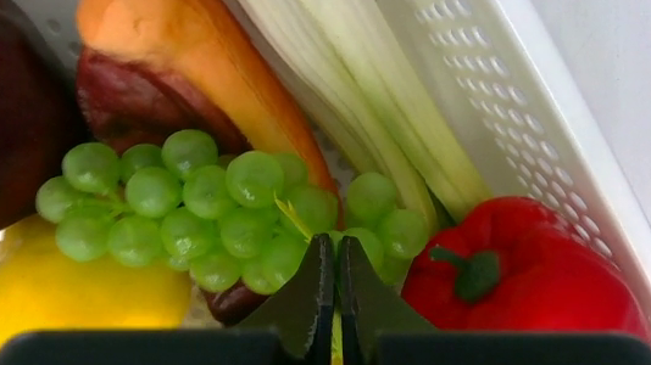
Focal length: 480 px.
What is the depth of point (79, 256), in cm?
16.4
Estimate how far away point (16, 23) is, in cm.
15.9
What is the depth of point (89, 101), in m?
0.176
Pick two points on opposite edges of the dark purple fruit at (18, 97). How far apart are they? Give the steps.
True size ≈ 7.7 cm
Endpoints: (18, 9), (18, 220)
Size in pixels = 220 − 9 = 211 px
